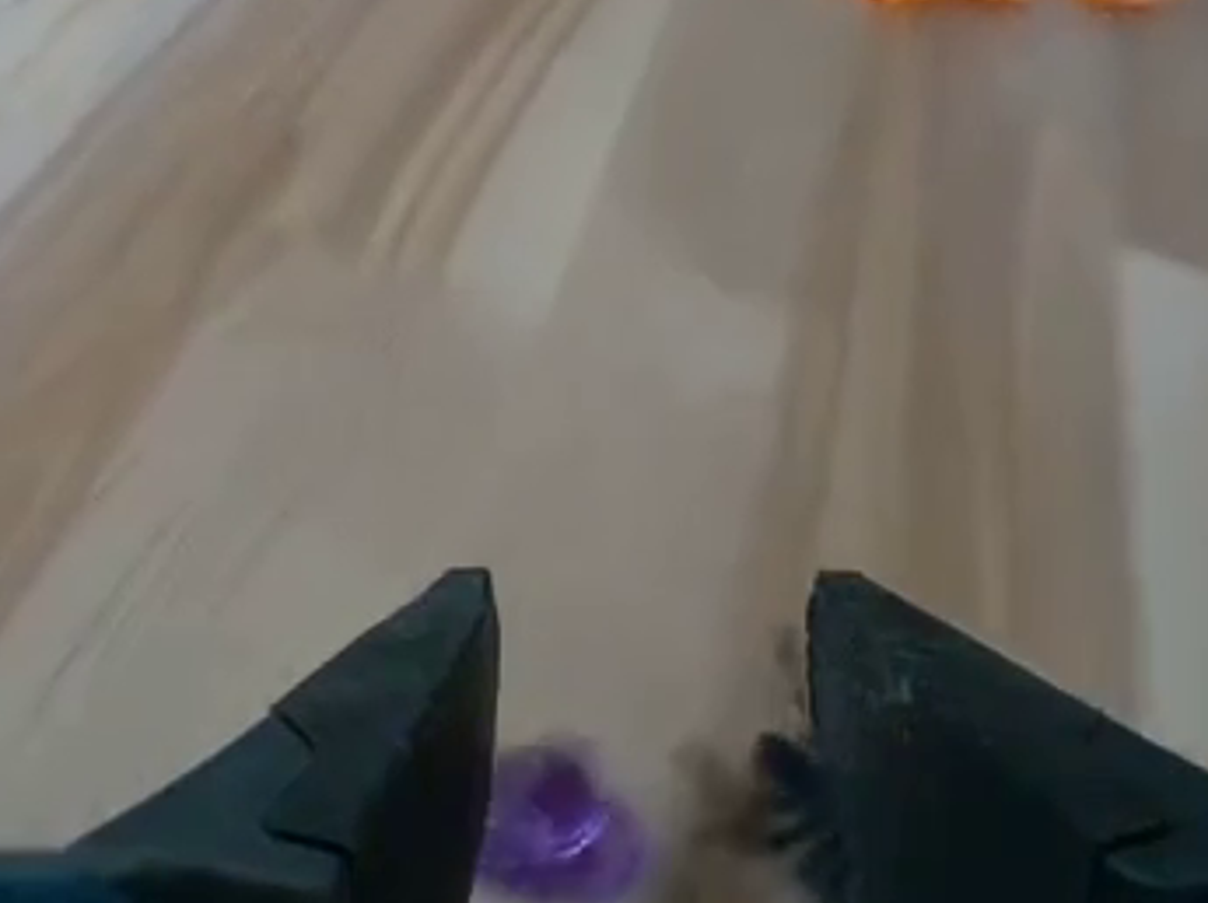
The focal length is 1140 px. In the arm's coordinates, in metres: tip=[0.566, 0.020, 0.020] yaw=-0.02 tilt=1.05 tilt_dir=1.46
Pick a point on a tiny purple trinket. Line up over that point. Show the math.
Tiny purple trinket: pixel (561, 824)
Going straight down, the gripper lands at: (617, 737)
Gap right in the image ≈ -0.007 m
Gap up in the image ≈ -0.010 m
Image right, in the arm's axes = (cos(yaw), sin(yaw)) = (cos(-0.02), sin(-0.02)) = (1.000, -0.020)
Image up, in the arm's axes = (-sin(yaw), cos(yaw)) = (0.020, 1.000)
Move = gap right × image right + gap up × image up = -0.007 × (1.000, -0.020) + (-0.010) × (0.020, 1.000) = (-0.007, -0.010) m
Target = tip + move = (0.566, 0.020) + (-0.007, -0.010) = (0.559, 0.010) m
Length of the move = √((-0.007)² + (-0.010)²) = 0.012 m
Lined up before moving (within 0.02 m)? 0.012 < 0.02, so yes
